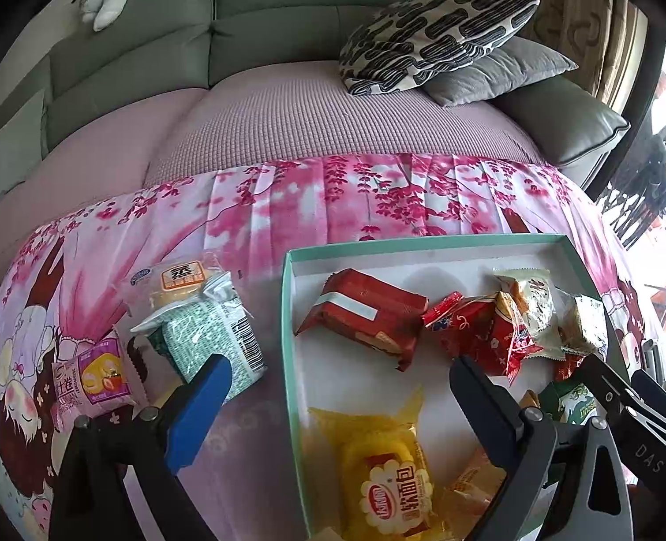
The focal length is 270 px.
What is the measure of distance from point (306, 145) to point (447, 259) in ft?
0.75

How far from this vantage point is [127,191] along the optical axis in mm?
334

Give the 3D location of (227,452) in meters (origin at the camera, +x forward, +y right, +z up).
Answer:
(0.135, -0.068, -0.115)

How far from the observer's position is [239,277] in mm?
208

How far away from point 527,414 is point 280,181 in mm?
285

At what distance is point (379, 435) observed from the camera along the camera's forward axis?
111 mm

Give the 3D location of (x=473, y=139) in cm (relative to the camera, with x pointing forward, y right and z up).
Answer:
(35.4, 22.1, 21.1)

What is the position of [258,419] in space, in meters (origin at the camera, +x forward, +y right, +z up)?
(0.149, -0.048, -0.094)

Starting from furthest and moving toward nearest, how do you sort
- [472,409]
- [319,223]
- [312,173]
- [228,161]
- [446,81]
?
[446,81]
[228,161]
[312,173]
[319,223]
[472,409]

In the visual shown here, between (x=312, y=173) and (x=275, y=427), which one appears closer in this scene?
(x=275, y=427)

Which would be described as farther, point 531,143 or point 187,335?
point 531,143

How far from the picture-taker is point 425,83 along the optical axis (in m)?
0.40

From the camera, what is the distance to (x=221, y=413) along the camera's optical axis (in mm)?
150

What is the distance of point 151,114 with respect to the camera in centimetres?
47.8

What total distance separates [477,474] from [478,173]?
333mm

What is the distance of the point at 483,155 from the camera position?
13.42 inches

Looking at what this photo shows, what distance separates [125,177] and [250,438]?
17.89 inches

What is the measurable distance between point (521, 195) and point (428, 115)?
200mm

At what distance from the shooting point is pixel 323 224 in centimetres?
24.0

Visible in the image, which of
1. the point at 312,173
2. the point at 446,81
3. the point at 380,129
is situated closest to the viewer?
the point at 312,173

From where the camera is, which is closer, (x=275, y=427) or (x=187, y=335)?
(x=187, y=335)

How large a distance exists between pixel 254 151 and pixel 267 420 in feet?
1.02

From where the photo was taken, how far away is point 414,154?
32.3cm
